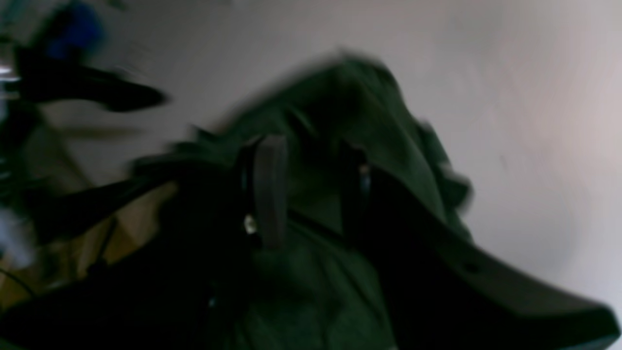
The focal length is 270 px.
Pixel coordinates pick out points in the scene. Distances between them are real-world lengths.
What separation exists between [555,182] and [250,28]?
1.082 ft

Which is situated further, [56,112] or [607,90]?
[56,112]

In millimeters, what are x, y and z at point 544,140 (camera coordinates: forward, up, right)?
(196, 26, 173)

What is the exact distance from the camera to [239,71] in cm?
30.2

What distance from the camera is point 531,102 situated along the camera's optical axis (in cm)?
20.5

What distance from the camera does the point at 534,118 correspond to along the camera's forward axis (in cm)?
20.1

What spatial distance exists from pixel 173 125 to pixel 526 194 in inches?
13.44

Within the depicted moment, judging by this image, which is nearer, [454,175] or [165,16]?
[454,175]

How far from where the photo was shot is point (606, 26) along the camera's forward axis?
0.660ft

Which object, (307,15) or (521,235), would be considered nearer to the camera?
(521,235)

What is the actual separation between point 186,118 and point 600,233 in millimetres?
374

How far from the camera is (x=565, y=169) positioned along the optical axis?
0.188 metres

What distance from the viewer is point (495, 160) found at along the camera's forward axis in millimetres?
202

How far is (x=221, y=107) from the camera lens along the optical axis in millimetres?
294

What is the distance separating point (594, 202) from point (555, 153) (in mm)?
40

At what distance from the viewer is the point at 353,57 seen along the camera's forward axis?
0.260m

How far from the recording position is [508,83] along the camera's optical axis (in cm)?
21.3

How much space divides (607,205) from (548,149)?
0.164 ft

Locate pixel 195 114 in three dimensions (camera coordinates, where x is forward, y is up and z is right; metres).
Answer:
(0.302, 0.069, -0.131)

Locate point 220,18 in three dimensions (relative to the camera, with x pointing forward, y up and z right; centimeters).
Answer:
(33.8, 20.0, -11.6)

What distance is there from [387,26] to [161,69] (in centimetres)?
28.3
